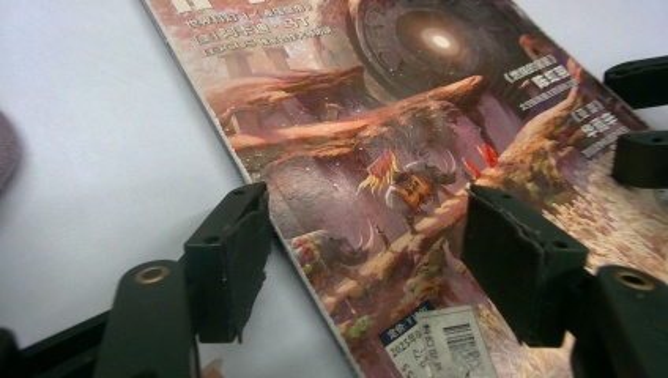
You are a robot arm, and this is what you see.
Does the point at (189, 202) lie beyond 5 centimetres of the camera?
Yes.

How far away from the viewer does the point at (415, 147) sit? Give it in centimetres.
13.1 centimetres.

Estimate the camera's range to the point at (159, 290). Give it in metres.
0.059 metres.

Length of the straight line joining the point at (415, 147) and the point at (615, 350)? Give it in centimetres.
9.1 centimetres.

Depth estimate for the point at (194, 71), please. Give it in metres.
0.126 metres.

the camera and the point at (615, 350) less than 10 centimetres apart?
Yes.

